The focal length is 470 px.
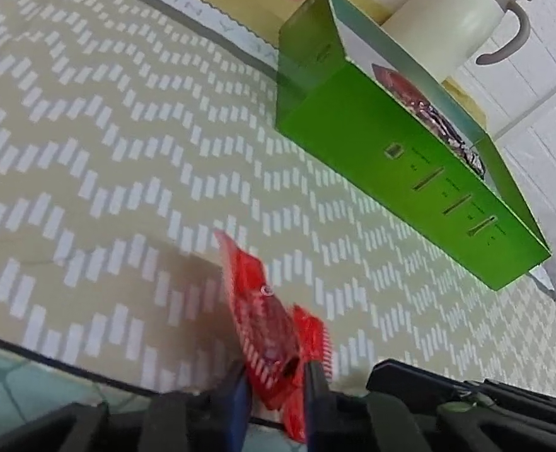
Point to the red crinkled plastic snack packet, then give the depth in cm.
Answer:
(268, 336), 15.8 cm

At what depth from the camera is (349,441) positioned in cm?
9.4

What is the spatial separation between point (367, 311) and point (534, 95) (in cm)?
78.9

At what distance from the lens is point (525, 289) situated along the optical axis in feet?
1.667

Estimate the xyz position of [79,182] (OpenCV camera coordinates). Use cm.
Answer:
(-7.8, -1.8, 17.3)

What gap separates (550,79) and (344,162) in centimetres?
71.4

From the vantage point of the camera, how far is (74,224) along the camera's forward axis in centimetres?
16.0

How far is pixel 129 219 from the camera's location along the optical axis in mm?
179

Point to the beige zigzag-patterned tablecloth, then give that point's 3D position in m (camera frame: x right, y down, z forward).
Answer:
[0, 122], at (-0.110, -0.043, 0.161)

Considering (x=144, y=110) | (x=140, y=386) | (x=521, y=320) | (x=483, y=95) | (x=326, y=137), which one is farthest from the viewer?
(x=483, y=95)

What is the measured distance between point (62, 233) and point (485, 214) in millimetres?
310

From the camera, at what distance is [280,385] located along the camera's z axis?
0.485 feet

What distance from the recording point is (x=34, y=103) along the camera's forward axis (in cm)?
17.9

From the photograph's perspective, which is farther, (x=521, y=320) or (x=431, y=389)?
(x=521, y=320)

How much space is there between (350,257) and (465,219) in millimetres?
136

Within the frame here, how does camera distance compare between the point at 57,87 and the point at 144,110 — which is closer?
the point at 57,87

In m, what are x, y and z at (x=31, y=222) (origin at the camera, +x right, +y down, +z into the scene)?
(-0.085, -0.002, 0.147)

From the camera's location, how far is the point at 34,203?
153mm

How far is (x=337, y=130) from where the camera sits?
0.303 meters
